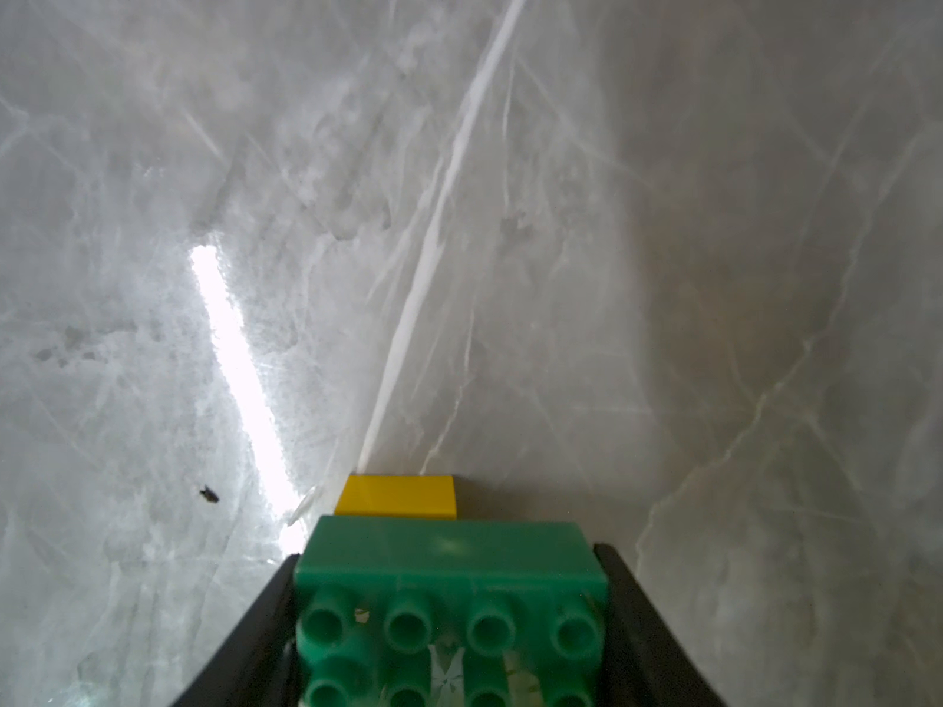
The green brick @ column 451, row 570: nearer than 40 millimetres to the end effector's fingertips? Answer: Yes
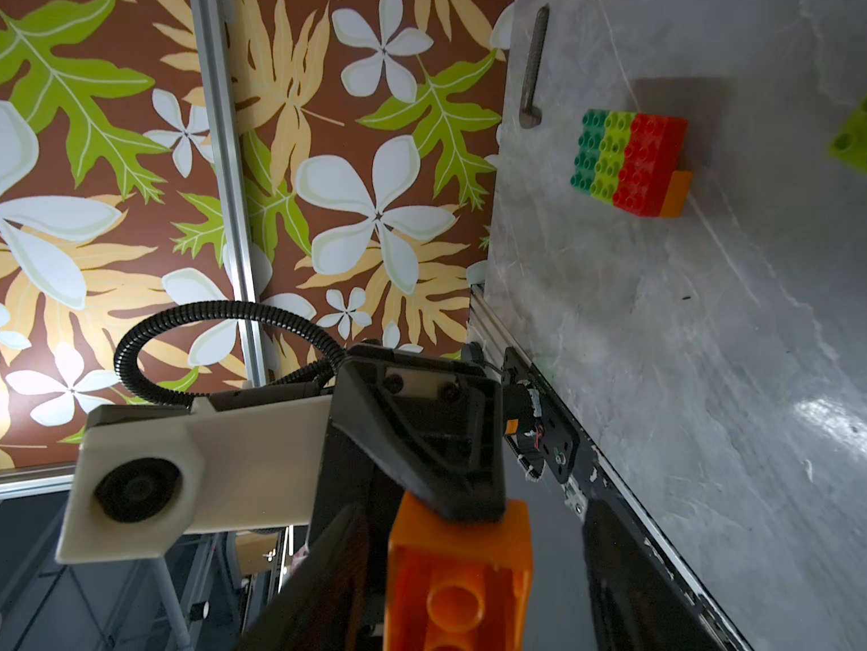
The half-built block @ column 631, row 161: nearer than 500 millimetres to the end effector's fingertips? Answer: Yes
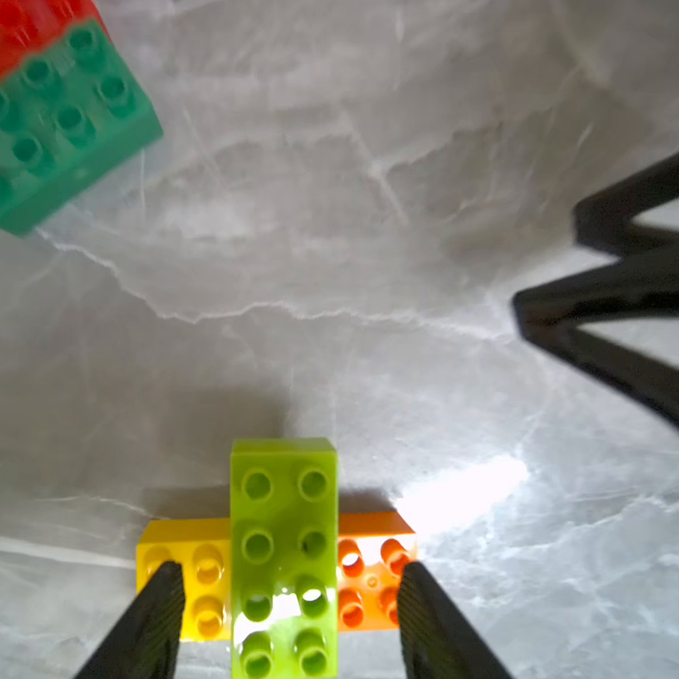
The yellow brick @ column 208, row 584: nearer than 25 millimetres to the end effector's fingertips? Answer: No
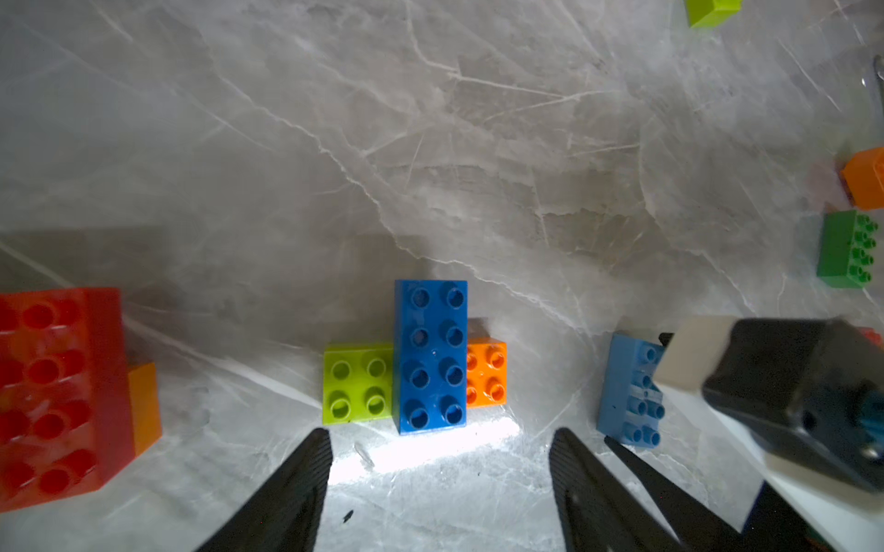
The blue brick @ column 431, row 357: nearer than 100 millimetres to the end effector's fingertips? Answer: Yes
